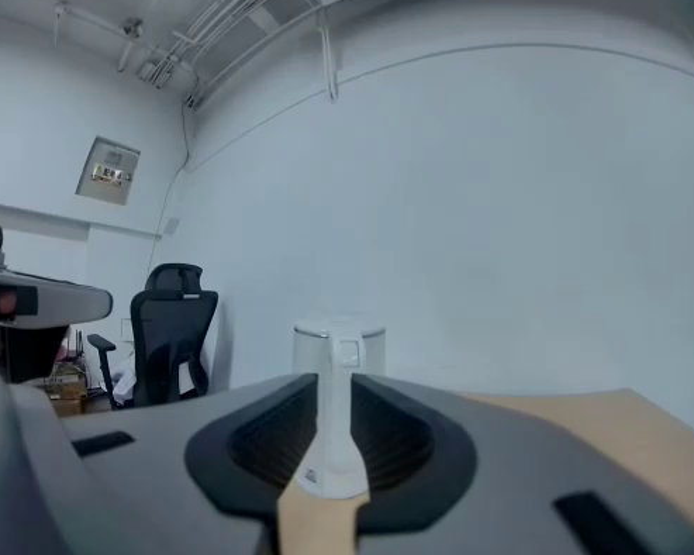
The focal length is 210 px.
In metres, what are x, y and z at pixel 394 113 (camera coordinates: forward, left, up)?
(0.715, -0.198, 0.651)

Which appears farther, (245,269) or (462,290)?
(245,269)

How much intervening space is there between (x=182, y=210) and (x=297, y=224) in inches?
53.98

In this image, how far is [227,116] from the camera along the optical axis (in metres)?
1.311

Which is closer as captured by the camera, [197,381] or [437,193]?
[437,193]

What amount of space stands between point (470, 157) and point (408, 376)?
0.735 m

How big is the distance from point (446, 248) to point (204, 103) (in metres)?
2.517

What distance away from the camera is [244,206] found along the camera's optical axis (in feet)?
3.496

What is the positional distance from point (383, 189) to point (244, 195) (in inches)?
31.71

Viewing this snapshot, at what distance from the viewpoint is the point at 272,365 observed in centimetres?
88.3

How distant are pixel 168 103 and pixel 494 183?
2671 mm

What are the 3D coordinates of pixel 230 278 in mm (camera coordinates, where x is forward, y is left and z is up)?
(1067, 637, -6)

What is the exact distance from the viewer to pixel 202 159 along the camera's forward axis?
1.407 meters

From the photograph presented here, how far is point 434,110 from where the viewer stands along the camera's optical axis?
2.119ft

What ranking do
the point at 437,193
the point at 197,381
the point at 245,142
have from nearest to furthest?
the point at 437,193
the point at 197,381
the point at 245,142

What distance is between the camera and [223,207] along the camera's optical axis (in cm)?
116.7

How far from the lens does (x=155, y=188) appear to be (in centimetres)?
136.3

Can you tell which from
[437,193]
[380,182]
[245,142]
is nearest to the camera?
[437,193]

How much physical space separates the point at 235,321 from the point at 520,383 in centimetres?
120.5

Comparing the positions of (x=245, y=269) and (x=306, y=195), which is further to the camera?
(x=245, y=269)

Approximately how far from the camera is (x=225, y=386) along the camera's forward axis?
1029mm

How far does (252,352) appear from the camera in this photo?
947 millimetres

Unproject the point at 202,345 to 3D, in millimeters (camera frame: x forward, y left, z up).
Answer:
(978, 776, -373)
